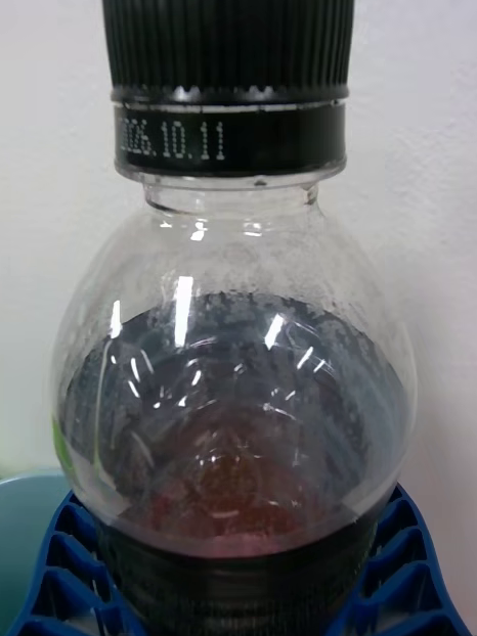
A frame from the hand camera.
> Which is nearer in depth, the surface at (66,143) or the surface at (13,223)?
The surface at (66,143) is closer.
> Please report the distance between the lens and the surface at (12,211). (Unit: cm)
Somewhere near 19.6 cm.
> Work out how far the surface at (7,600) is from the surface at (10,513). (Unit: cm)
The distance is about 7.8 cm.
> The surface at (20,519) vs the surface at (43,128): is the first one farther from the camera?
Yes.
